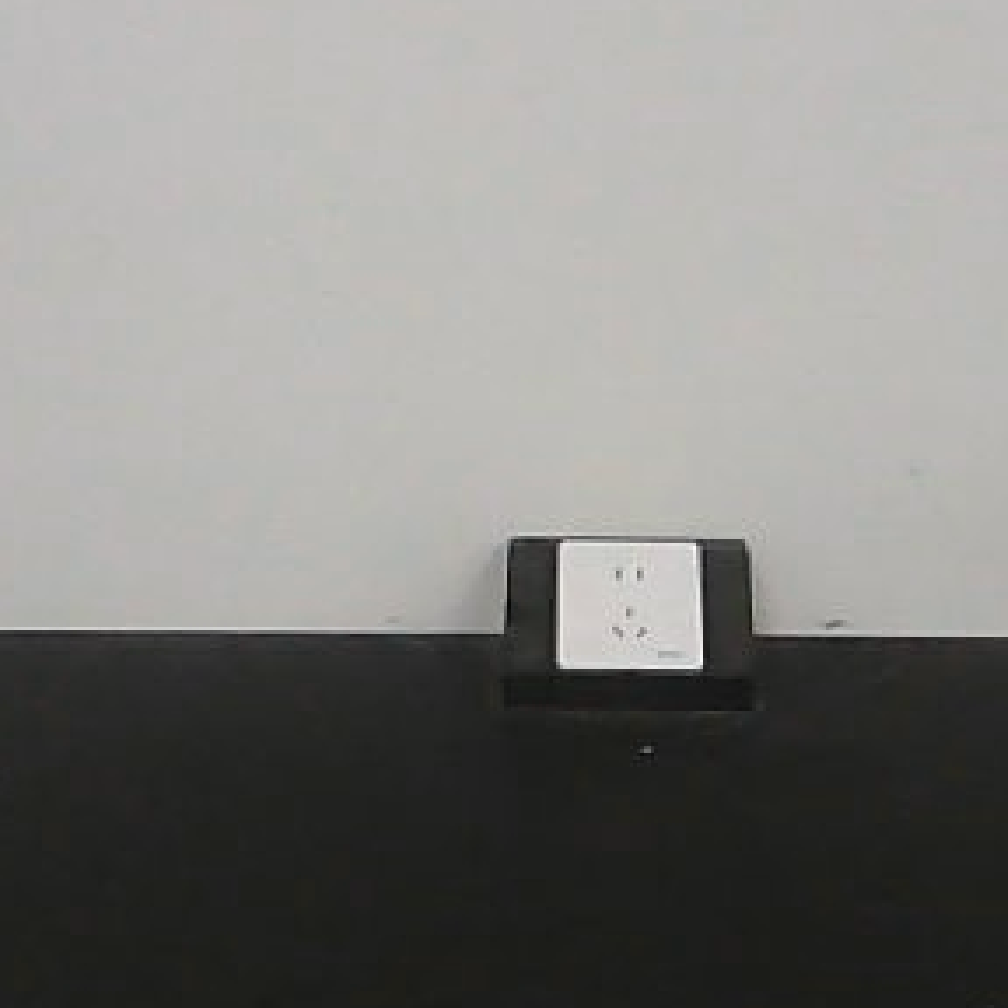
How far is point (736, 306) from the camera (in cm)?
98.9
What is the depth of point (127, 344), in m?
1.001
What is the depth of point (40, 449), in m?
1.033
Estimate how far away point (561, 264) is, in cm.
98.6
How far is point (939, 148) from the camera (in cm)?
95.0
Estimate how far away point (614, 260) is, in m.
0.983
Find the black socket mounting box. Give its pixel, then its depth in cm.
(729, 680), 99.0 cm
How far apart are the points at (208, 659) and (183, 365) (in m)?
0.180
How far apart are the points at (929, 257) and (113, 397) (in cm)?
48.7
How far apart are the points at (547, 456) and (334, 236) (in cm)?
18.4
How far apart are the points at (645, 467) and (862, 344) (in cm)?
15.0
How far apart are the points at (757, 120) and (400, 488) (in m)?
0.306
